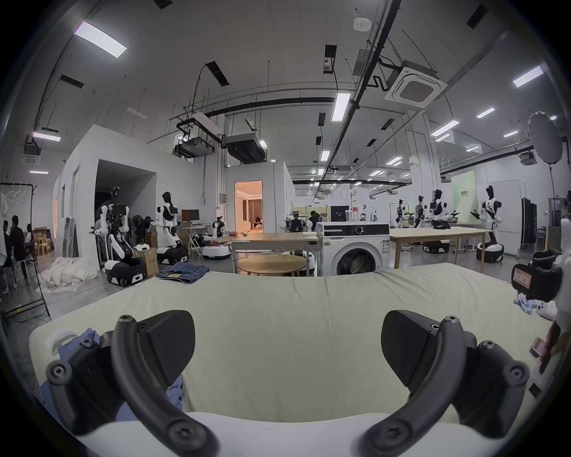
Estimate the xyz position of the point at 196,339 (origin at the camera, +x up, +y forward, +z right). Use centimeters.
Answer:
(-30.6, 36.3, -24.7)

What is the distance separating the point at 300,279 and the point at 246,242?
762mm

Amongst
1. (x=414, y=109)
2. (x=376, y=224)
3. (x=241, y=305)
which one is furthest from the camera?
(x=414, y=109)

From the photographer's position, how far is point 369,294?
0.63m

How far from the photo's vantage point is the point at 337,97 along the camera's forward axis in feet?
9.03

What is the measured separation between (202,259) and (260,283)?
3321 mm

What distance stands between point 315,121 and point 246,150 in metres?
3.62

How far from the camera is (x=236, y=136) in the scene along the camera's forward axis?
472.2 cm

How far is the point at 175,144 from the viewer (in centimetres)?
472.8

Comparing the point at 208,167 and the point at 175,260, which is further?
the point at 208,167

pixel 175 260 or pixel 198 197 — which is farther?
pixel 198 197

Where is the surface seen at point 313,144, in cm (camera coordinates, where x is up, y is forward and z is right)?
(464.6, 852.4, 150.0)

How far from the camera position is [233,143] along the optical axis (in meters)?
4.78

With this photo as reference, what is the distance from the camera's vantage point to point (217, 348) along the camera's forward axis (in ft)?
1.12

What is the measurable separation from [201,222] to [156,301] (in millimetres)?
5784

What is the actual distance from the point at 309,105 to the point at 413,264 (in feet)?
20.26

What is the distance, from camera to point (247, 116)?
5780 mm

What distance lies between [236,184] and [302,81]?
4.40 meters

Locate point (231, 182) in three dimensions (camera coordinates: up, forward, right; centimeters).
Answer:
(183.1, 632.6, -215.5)

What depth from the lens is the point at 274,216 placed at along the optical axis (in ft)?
20.76

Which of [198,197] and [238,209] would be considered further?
[238,209]

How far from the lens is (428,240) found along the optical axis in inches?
46.03

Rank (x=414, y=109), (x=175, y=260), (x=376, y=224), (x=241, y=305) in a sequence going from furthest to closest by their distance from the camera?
(x=414, y=109) > (x=175, y=260) > (x=376, y=224) > (x=241, y=305)
